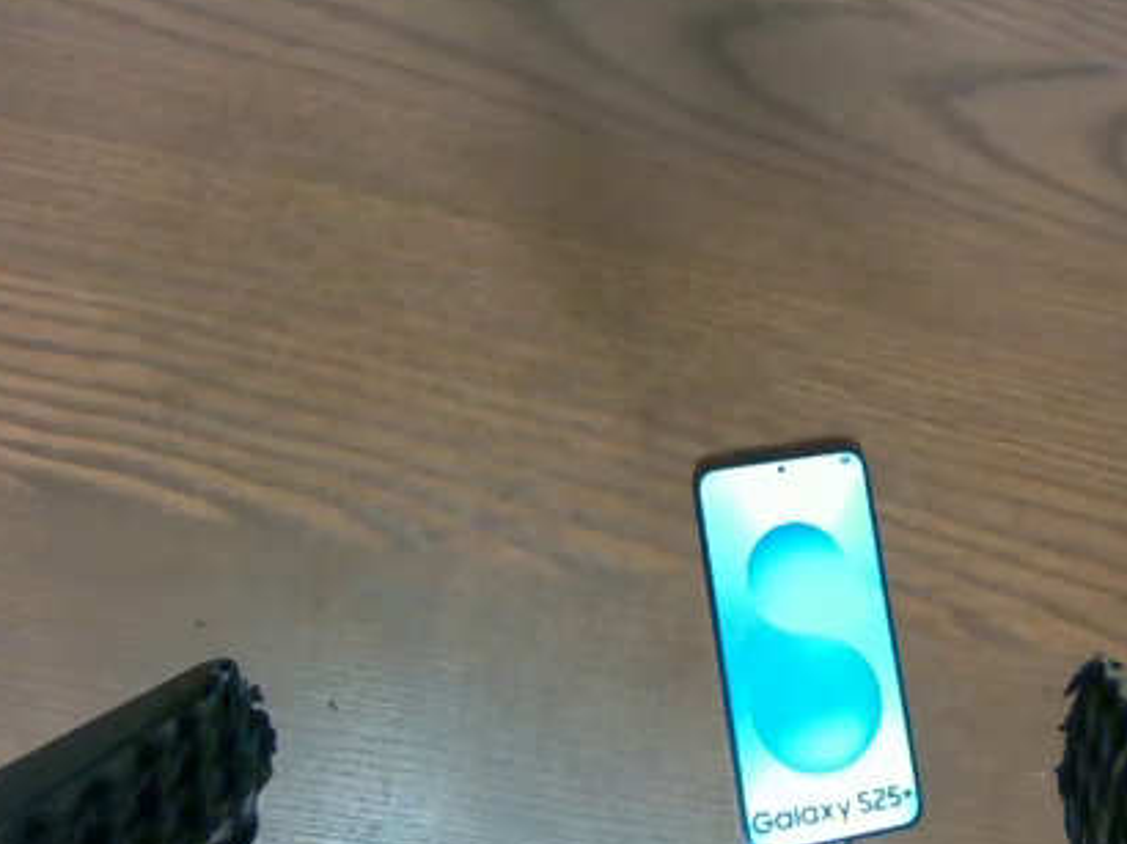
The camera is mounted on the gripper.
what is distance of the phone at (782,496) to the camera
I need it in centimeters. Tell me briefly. The phone at (782,496) has a depth from the camera of 37.5 cm.
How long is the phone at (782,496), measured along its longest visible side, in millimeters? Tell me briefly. Taking its longest dimension, the phone at (782,496) measures about 160 mm.
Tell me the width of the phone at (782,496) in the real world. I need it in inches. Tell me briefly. The width of the phone at (782,496) is 2.9 in.
